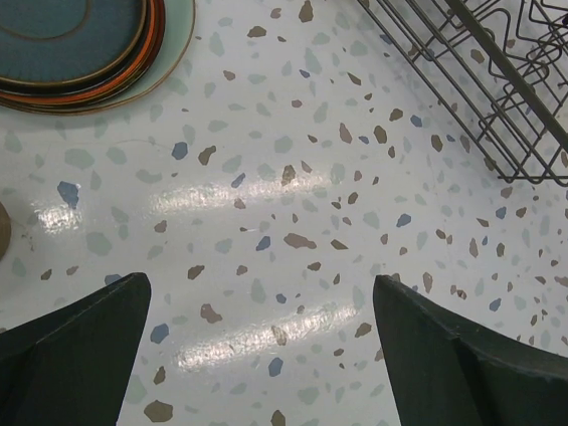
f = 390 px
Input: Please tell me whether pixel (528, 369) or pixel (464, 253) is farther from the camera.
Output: pixel (464, 253)
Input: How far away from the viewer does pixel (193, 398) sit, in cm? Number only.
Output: 30.0
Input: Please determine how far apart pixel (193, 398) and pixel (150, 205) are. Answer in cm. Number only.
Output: 15.4
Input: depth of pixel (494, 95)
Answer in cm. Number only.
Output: 45.7
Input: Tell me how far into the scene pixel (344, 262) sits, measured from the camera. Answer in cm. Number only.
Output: 36.1
